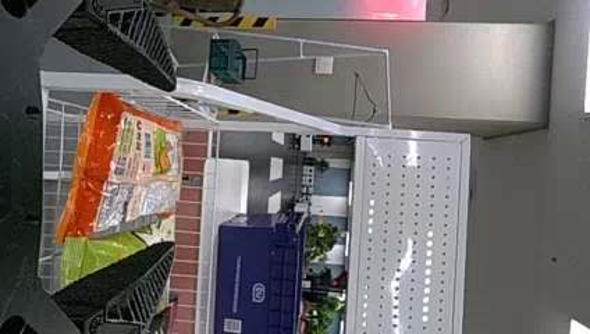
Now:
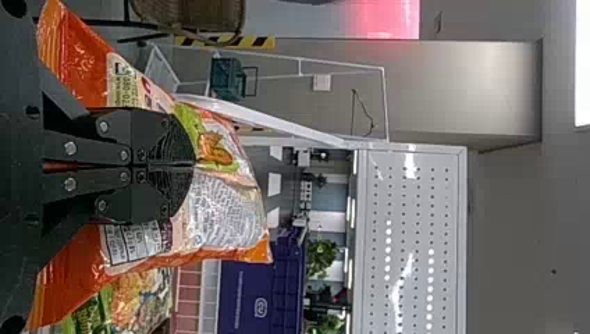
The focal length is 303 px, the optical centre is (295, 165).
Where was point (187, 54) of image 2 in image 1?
[185, 35]
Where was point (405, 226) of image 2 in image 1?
[403, 216]
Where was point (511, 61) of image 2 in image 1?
[520, 44]
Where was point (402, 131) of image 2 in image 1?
[406, 116]
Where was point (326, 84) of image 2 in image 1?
[328, 67]
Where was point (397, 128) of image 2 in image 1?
[400, 113]
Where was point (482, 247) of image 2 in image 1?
[482, 233]
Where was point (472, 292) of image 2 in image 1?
[471, 278]
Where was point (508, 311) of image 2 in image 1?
[506, 297]
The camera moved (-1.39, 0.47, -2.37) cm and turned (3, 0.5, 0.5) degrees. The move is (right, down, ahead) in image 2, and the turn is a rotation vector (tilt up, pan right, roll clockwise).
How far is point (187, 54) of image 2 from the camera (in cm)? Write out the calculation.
Same point in image 1: (185, 35)
Lens distortion: small
Corrected for the turn = (185, 35) rotated by (-3, -0.5, -0.5) degrees = (183, 54)
Shift in x = 183 - 187 = -4 px, too small to triangulate
Depth by eye ≈ 234.0 cm
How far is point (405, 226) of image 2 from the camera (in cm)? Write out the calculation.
Same point in image 1: (403, 216)
Lens distortion: small
Corrected for the turn = (403, 216) rotated by (-3, -0.5, -0.5) degrees = (402, 231)
Shift in y = 231 - 226 = 5 px, too small to triangulate
Depth by eye ≈ 53.2 cm
